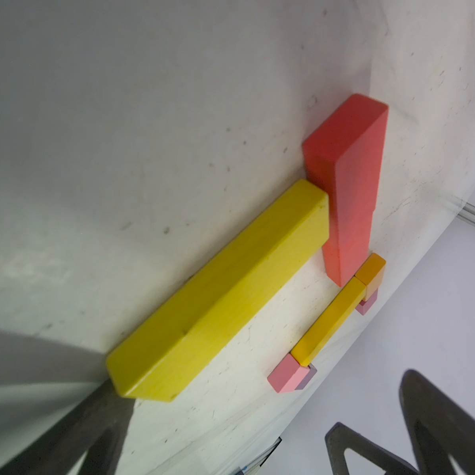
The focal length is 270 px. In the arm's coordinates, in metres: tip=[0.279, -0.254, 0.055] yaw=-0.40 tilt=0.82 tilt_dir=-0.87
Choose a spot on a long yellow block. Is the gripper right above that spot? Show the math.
Long yellow block: pixel (174, 343)
Spot straight below the gripper: (233, 340)
Offset right in the image ~ -0.017 m
Offset up in the image ~ 0.023 m
Image right, in the arm's axes = (cos(yaw), sin(yaw)) = (cos(-0.40), sin(-0.40)) = (0.921, -0.389)
Image up, in the arm's axes = (-sin(yaw), cos(yaw)) = (0.389, 0.921)
Move = offset right * image right + offset up * image up = -0.017 * (0.921, -0.389) + 0.023 * (0.389, 0.921) = (-0.007, 0.028) m
Target = tip + move = (0.279, -0.254) + (-0.007, 0.028) = (0.272, -0.226) m
Length of the move = sqrt((-0.007)**2 + 0.028**2) = 0.029 m
Lined up (within 0.02 m)? 0.029 >= 0.02, so no
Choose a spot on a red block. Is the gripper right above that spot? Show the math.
Red block: pixel (343, 149)
Spot straight below the gripper: (233, 340)
Offset right in the image ~ 0.053 m
Offset up in the image ~ 0.058 m
Image right, in the arm's axes = (cos(yaw), sin(yaw)) = (cos(-0.40), sin(-0.40)) = (0.921, -0.389)
Image up, in the arm's axes = (-sin(yaw), cos(yaw)) = (0.389, 0.921)
Move = offset right * image right + offset up * image up = 0.053 * (0.921, -0.389) + 0.058 * (0.389, 0.921) = (0.071, 0.033) m
Target = tip + move = (0.279, -0.254) + (0.071, 0.033) = (0.350, -0.221) m
Length of the move = sqrt(0.071**2 + 0.033**2) = 0.078 m
Lined up (within 0.02 m)? 0.078 >= 0.02, so no
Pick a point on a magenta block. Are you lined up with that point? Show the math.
Magenta block: pixel (288, 375)
Spot straight below the gripper: (233, 340)
Offset right in the image ~ 0.045 m
Offset up in the image ~ -0.145 m
Image right, in the arm's axes = (cos(yaw), sin(yaw)) = (cos(-0.40), sin(-0.40)) = (0.921, -0.389)
Image up, in the arm's axes = (-sin(yaw), cos(yaw)) = (0.389, 0.921)
Move = offset right * image right + offset up * image up = 0.045 * (0.921, -0.389) + (-0.145) * (0.389, 0.921) = (-0.015, -0.151) m
Target = tip + move = (0.279, -0.254) + (-0.015, -0.151) = (0.264, -0.405) m
Length of the move = sqrt((-0.015)**2 + (-0.151)**2) = 0.152 m
Lined up (within 0.02 m)? 0.152 >= 0.02, so no
